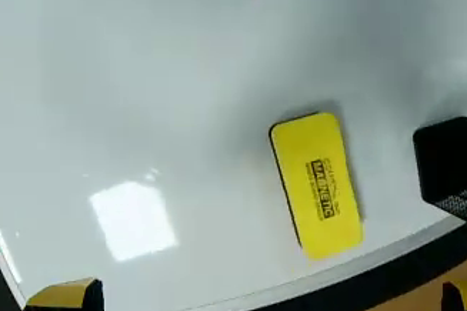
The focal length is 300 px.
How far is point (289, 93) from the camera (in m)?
0.235
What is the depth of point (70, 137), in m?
0.215
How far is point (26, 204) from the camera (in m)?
0.214
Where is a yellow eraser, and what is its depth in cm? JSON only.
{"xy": [309, 146], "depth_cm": 21.4}
